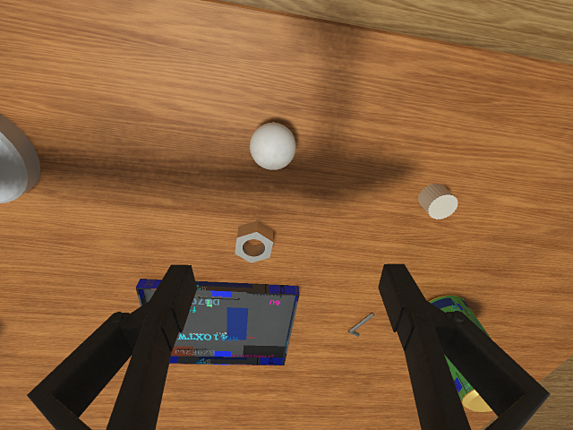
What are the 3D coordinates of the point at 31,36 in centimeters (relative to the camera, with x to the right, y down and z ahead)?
(-18.7, -13.1, 21.0)

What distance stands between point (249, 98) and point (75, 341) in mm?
431

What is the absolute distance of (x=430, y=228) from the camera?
0.33m

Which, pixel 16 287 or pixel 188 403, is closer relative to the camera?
pixel 16 287

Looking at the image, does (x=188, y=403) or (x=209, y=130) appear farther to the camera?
(x=188, y=403)

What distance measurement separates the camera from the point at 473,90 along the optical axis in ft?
0.81

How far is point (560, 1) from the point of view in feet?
2.56

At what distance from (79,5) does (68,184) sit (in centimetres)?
15.5

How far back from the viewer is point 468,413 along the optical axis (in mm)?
632

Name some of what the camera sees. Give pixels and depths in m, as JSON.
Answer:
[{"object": "tray", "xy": [233, 323], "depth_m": 0.406}, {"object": "ball", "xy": [272, 146], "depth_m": 0.226}, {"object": "hex key", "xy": [360, 324], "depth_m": 0.420}, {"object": "nut", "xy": [251, 249], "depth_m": 0.323}, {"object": "cap", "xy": [438, 201], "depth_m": 0.281}]

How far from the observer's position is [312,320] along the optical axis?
1.365ft

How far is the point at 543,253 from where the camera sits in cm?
36.3

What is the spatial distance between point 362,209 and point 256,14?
0.20 meters

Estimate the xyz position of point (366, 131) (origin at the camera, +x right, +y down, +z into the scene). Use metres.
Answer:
(0.073, -0.077, 0.262)

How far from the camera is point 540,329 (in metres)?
0.46

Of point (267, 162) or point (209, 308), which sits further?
point (209, 308)

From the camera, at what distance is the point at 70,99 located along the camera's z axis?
23.5cm

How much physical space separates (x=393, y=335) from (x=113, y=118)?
46.3 centimetres
